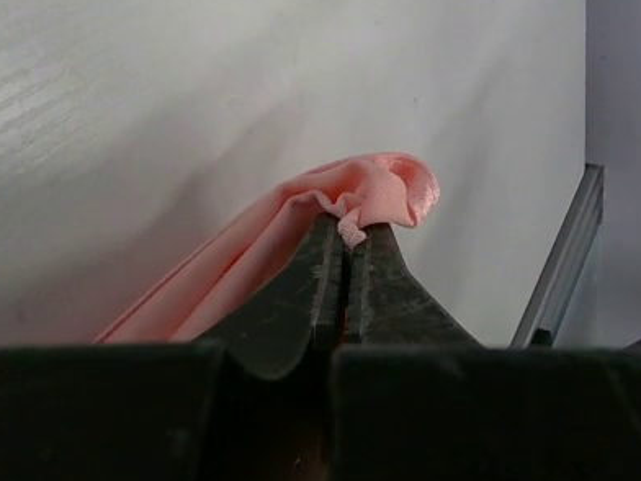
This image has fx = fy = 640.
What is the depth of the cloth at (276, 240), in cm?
14.3
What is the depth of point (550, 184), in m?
0.479
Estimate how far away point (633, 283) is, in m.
0.709
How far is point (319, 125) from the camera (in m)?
0.197
